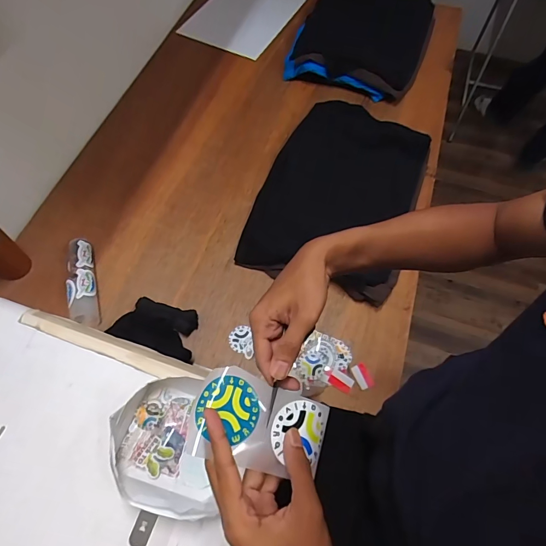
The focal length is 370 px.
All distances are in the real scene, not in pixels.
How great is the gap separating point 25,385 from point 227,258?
437 millimetres

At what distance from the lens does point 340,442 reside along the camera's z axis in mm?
678

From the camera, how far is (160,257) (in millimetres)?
846

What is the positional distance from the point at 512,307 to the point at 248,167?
139.4cm

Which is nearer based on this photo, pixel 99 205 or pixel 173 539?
pixel 173 539

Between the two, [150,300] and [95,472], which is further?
[150,300]

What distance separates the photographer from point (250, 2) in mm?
1320

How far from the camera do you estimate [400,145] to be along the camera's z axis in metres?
0.953

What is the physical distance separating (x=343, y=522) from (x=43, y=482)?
0.473 metres

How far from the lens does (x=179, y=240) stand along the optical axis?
2.821 ft

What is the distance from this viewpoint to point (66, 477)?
50.7 centimetres

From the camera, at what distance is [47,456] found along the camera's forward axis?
0.517m

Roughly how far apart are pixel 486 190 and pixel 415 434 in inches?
78.45

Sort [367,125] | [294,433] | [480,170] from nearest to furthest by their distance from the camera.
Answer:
[294,433]
[367,125]
[480,170]

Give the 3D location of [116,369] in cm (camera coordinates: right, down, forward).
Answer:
(-23.6, 14.5, 56.2)

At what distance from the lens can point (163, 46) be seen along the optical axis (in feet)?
3.654

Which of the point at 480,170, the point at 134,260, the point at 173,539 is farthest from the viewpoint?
the point at 480,170

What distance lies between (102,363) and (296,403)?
0.350 m

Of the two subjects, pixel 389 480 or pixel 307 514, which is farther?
pixel 389 480

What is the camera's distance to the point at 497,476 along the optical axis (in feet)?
1.023

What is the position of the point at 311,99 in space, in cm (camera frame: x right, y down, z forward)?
(11.3, -51.1, 109.7)

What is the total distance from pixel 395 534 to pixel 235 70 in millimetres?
1148

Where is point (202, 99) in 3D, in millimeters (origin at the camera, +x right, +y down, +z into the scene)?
(-196, -483, 1038)
